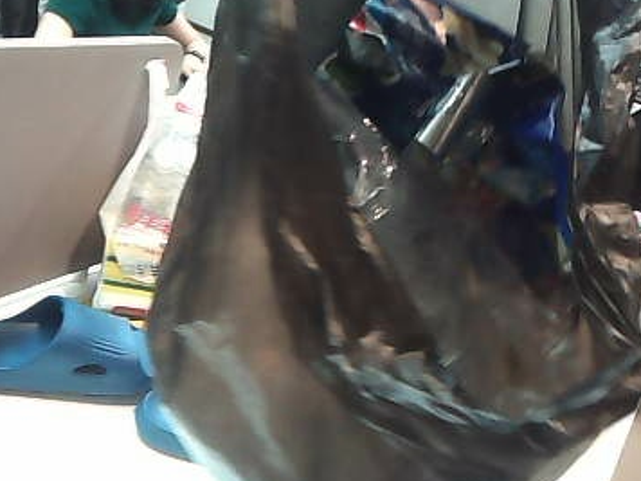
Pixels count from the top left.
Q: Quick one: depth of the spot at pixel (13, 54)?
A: Looks like 81.8 centimeters.
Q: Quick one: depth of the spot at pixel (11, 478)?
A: Looks like 77.8 centimeters.
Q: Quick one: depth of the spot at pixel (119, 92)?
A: Looks like 99.4 centimeters.
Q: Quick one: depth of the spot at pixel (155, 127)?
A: Looks like 103.0 centimeters.
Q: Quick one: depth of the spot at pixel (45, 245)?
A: Looks like 100.6 centimeters.
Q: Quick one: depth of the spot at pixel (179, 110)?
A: Looks like 104.7 centimeters.
